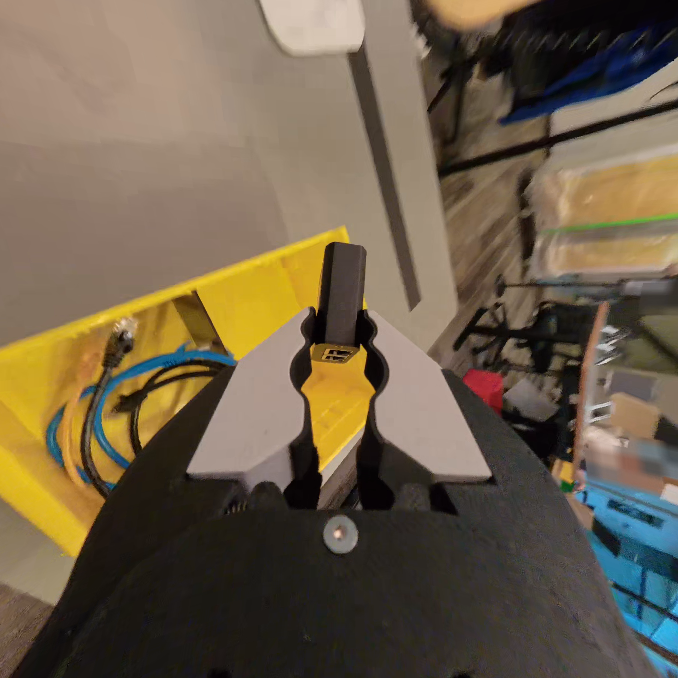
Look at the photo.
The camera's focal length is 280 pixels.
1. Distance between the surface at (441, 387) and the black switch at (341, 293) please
6.3 centimetres
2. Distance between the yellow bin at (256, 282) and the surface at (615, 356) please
245.4 centimetres
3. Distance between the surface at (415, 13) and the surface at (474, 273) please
169.7 centimetres
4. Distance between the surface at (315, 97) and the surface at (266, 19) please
8.0 centimetres
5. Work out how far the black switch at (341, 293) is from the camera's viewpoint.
12.9 centimetres
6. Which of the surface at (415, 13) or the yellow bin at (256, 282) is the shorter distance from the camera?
the yellow bin at (256, 282)
